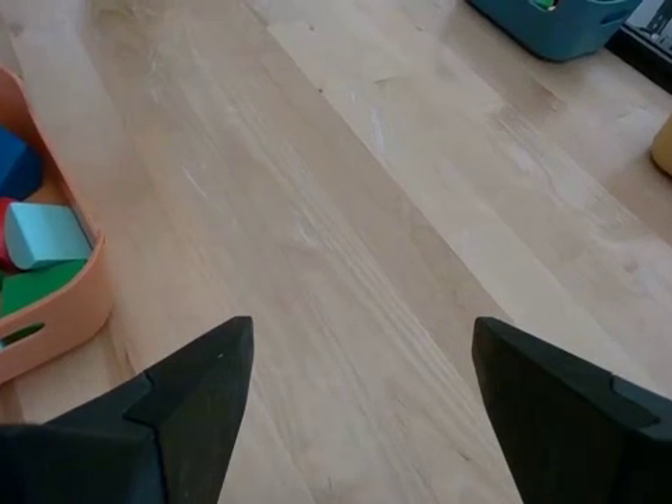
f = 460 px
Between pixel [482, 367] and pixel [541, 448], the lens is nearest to pixel [541, 448].
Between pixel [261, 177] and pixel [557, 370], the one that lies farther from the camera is pixel [261, 177].
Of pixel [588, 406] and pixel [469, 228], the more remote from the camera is pixel [469, 228].
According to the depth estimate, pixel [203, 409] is 0.074 meters from the camera.
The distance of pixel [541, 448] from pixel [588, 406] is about 0.017 meters.
